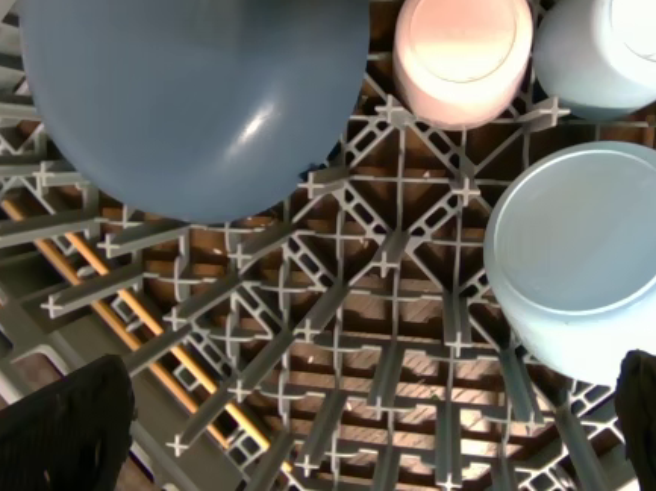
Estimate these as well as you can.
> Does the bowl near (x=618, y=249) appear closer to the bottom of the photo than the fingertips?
No.
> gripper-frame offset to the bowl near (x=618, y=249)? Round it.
Right 4 in, down 1 in and forward 4 in.
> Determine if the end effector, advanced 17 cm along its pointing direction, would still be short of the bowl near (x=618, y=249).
No.
